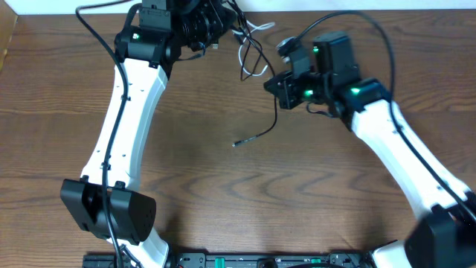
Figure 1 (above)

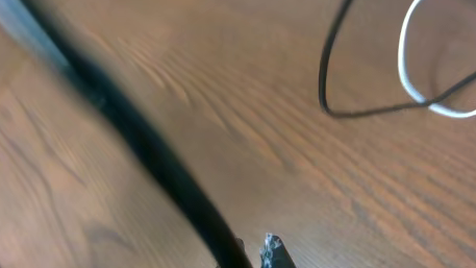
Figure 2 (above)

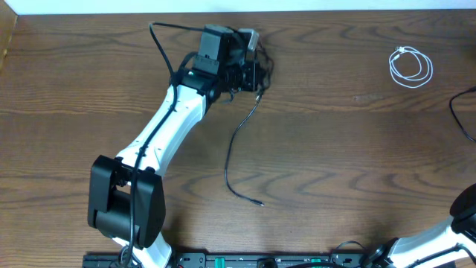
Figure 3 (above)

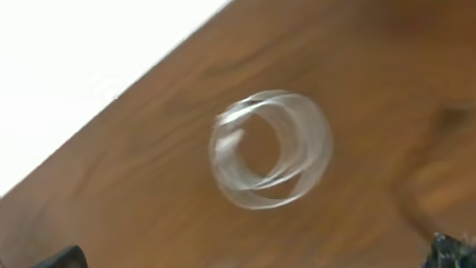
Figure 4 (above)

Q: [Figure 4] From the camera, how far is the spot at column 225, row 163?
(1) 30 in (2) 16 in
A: (2)
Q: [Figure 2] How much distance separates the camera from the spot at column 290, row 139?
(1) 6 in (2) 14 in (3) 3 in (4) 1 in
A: (2)
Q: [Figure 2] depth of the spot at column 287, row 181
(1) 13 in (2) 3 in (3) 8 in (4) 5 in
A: (1)
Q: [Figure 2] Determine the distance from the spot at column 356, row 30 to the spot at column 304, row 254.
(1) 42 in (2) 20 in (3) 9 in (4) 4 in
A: (3)
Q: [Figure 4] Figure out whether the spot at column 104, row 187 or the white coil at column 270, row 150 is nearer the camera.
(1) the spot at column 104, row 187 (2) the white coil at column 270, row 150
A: (2)
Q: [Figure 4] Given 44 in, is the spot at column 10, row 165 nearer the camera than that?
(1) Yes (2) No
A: (1)
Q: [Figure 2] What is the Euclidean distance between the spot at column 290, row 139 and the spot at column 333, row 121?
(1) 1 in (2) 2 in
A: (2)
